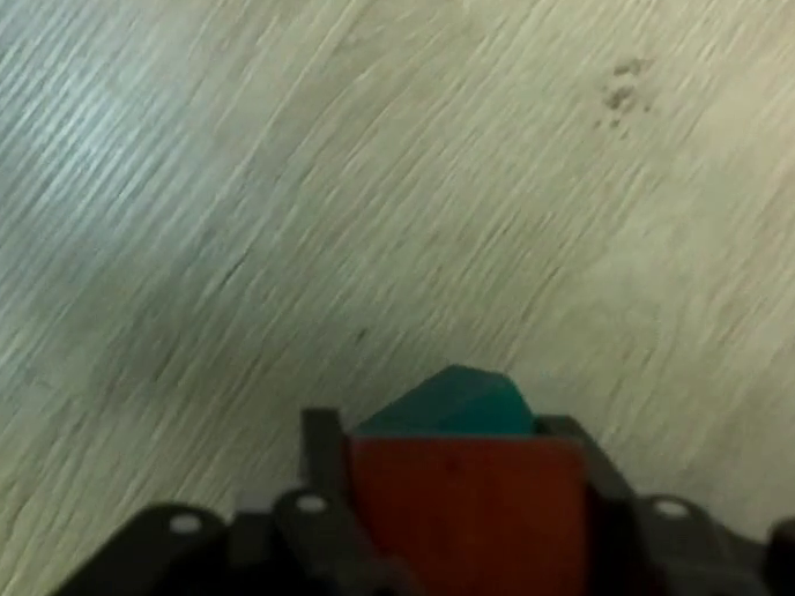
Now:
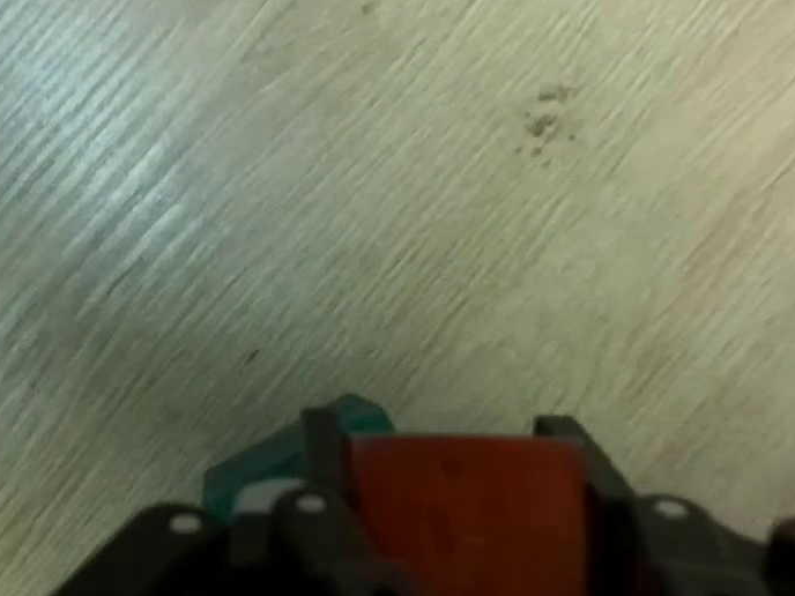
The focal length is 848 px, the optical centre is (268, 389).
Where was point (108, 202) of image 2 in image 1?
[216, 197]
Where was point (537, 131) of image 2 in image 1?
[615, 103]
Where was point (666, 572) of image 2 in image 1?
on the gripper
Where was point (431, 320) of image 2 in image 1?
[526, 290]
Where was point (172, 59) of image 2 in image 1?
[269, 56]
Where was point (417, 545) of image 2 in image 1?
moved
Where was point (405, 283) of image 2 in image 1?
[499, 256]
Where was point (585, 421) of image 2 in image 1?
[672, 375]
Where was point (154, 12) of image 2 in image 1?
[248, 11]
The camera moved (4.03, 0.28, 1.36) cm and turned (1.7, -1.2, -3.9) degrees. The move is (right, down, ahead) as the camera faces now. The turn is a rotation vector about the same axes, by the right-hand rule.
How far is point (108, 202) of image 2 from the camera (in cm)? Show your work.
In image 1: (216, 197)
Lens distortion: small
Without the rotation = (216, 197) rotated by (-1.7, 1.2, 3.9) degrees = (246, 221)
Shift in x = 246 - 108 = 138 px
Pixels from centre = 246 - 268 = -22 px
Depth = (focal length * move right - pixels from centre * move ahead) / shift = (848 * 4.03 - (-22) * 1.36) / 138 = (3417.44 - (-29.92)) / 138 = 3447.36 / 138 = 25.0 cm
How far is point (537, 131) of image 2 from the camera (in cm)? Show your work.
In image 1: (615, 103)
Lens distortion: small
Without the rotation = (615, 103) rotated by (-1.7, 1.2, 3.9) degrees = (650, 153)
Shift in x = 650 - 537 = 113 px
Pixels from centre = 650 - 268 = 382 px
Depth = (focal length * move right - pixels from centre * move ahead) / shift = (848 * 4.03 - 382 * 1.36) / 113 = (3417.44 - 519.52) / 113 = 2897.92 / 113 = 25.6 cm
